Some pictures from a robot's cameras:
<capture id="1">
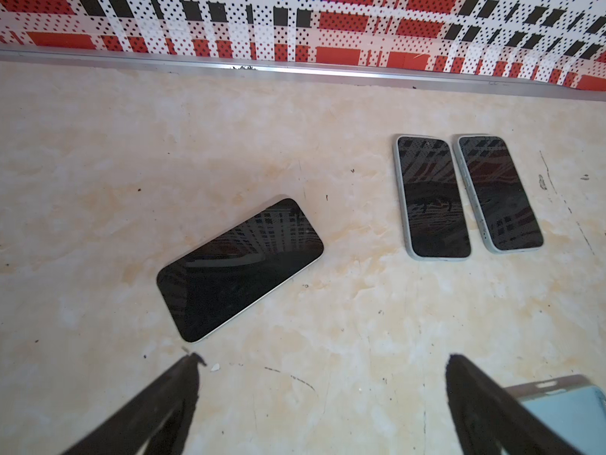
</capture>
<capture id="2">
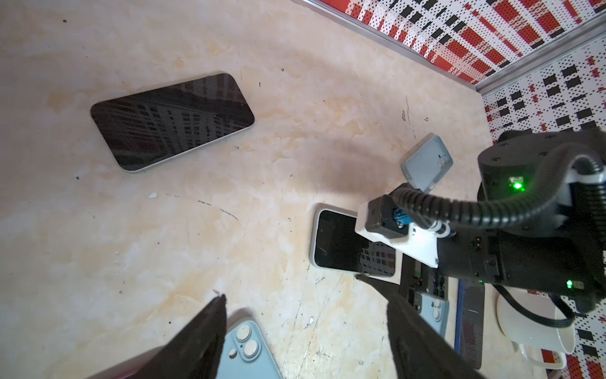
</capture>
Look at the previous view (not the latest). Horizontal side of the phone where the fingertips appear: left
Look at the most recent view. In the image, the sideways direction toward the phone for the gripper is left.
